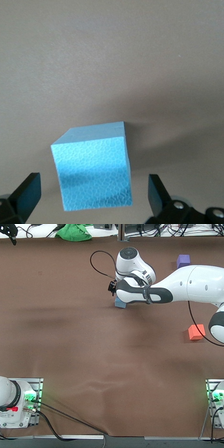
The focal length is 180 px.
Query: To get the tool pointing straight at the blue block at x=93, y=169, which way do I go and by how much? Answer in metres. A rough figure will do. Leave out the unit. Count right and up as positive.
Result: [0.00, 0.02]
